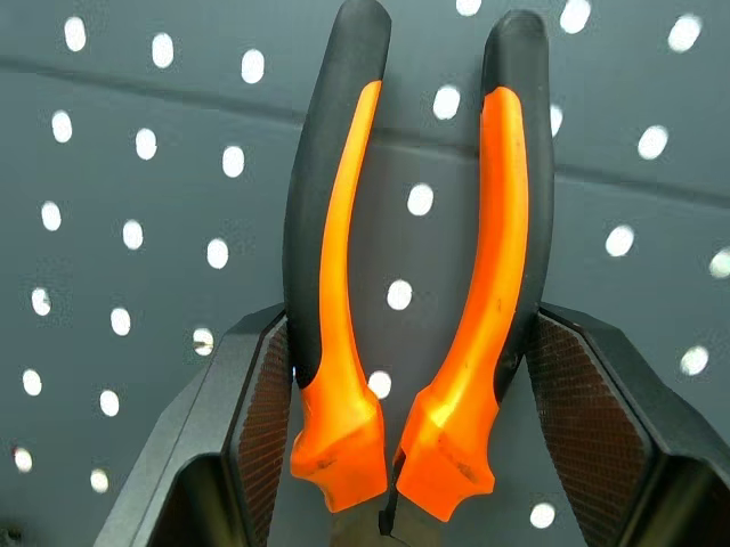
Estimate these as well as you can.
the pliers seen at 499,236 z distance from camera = 85 millimetres
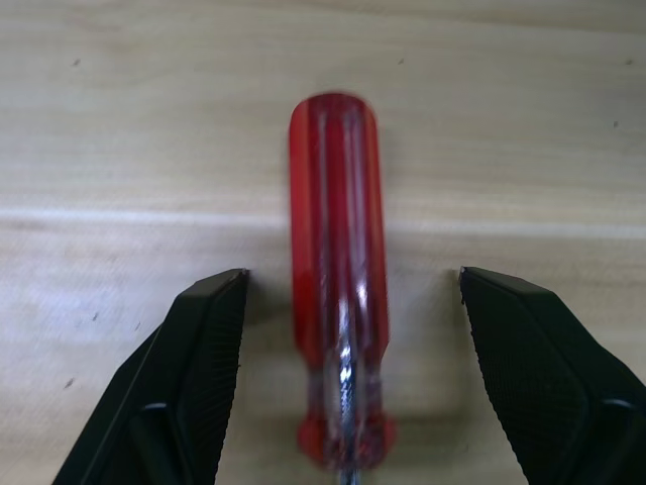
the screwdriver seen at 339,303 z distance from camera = 90 millimetres
